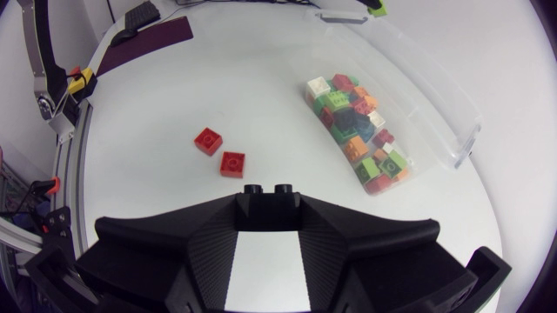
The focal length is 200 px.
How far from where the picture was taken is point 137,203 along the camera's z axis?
247 millimetres

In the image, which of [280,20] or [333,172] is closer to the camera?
[333,172]

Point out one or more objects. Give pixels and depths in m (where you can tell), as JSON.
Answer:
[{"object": "red bricks", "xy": [207, 140], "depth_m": 0.300}, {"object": "black brick", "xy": [267, 195]}]

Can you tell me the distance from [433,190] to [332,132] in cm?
25.1

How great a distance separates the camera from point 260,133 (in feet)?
1.084

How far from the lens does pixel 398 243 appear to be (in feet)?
0.121

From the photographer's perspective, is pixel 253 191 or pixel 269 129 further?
pixel 269 129

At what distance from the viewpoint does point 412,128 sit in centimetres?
16.0

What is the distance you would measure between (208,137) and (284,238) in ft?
0.611

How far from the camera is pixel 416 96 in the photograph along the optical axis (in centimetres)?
27.1

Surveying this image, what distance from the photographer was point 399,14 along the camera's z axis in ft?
1.367

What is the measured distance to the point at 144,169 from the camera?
0.912ft

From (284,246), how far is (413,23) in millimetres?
665

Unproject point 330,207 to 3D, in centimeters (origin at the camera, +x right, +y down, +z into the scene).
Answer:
(2.3, 2.3, 7.1)

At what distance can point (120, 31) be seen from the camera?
1.634 ft

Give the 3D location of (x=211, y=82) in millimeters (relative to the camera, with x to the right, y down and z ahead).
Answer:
(-127, -137, 394)

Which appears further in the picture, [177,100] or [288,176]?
[177,100]

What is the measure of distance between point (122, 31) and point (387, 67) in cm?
86.5
